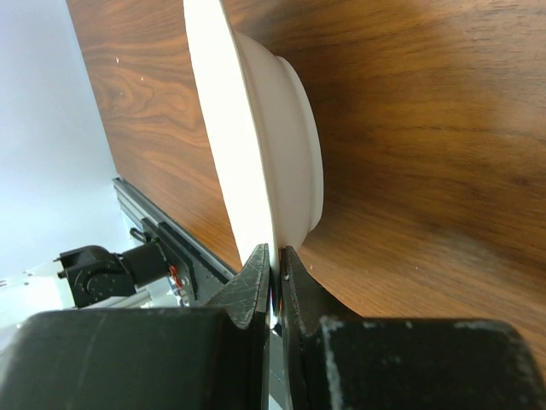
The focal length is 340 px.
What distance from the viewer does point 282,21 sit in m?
0.190

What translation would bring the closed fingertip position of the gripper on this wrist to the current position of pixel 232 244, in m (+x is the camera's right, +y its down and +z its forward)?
(-0.048, 0.018, 0.201)

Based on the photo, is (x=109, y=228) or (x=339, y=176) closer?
(x=339, y=176)

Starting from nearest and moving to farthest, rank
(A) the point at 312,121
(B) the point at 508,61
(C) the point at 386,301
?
(B) the point at 508,61
(A) the point at 312,121
(C) the point at 386,301

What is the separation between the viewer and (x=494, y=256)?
140 millimetres

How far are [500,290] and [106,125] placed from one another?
0.686 metres

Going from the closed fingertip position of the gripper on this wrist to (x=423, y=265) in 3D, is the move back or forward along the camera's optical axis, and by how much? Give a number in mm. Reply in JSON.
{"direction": "forward", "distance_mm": 21}

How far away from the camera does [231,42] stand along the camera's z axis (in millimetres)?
114

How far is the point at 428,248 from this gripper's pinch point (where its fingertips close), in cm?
7.6

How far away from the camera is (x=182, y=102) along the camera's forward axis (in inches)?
13.01

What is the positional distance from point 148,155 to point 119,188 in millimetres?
278

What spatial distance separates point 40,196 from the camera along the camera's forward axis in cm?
66.3

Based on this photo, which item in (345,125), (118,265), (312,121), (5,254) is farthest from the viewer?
(5,254)

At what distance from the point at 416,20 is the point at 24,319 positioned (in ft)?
1.722

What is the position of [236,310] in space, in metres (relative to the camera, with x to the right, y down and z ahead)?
(-0.010, 0.023, 0.077)

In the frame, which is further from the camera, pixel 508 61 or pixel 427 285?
pixel 427 285

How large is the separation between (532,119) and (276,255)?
0.100 metres

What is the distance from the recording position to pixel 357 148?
17.8 centimetres

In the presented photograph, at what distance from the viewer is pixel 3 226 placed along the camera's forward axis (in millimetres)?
643

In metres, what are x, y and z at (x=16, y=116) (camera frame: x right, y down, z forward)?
(-0.474, -0.169, 0.596)

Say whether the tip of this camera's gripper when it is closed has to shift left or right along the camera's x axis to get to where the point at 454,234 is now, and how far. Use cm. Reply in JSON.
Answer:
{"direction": "right", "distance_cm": 8.0}

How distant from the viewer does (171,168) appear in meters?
0.419

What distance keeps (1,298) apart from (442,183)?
49.9 centimetres

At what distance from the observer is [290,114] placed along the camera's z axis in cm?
13.7

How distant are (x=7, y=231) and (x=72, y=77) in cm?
32.5

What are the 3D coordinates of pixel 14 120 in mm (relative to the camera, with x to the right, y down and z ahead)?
(-477, -162, 595)

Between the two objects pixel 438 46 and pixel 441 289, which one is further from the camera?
pixel 441 289
